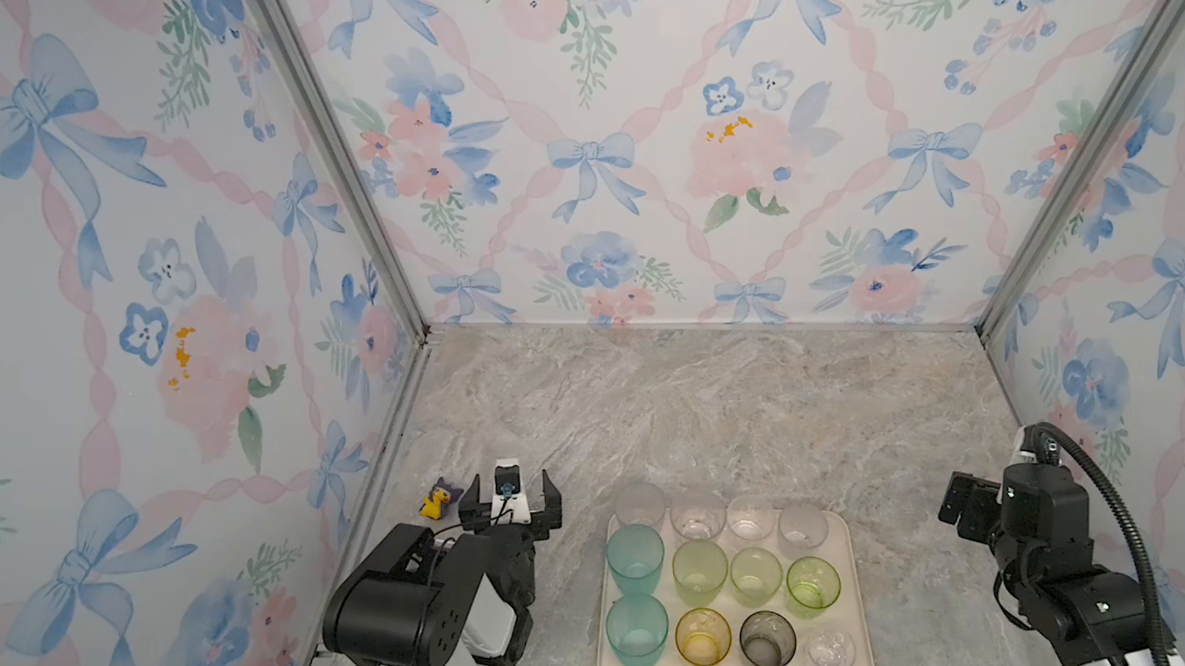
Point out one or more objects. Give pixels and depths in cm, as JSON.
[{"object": "clear smooth cup", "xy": [702, 515], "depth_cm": 89.5}, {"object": "clear textured cup", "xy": [641, 504], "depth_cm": 88.5}, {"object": "yellow amber cup", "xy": [704, 636], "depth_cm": 84.0}, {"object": "clear cup", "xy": [844, 480], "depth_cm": 102.1}]
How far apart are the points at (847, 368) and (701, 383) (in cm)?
29.5
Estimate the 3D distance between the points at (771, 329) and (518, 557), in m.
0.758
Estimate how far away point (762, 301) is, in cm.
124.9
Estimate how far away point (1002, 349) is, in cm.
125.1
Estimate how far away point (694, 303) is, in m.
1.248
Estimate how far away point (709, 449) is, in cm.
106.3
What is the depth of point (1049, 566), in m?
0.536
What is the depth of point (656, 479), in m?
1.019
